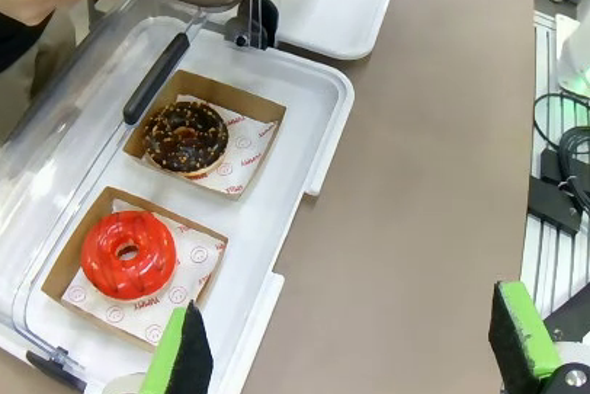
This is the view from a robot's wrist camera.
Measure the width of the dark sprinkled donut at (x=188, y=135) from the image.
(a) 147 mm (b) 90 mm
(b) 90 mm
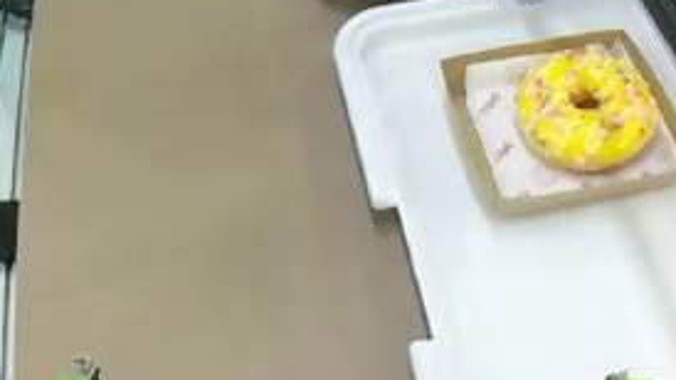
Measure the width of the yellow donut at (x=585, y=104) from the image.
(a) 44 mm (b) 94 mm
(b) 94 mm
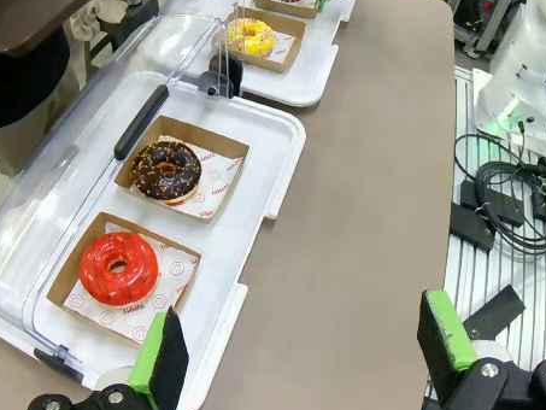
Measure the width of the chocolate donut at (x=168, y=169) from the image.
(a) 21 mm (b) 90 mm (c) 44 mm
(b) 90 mm
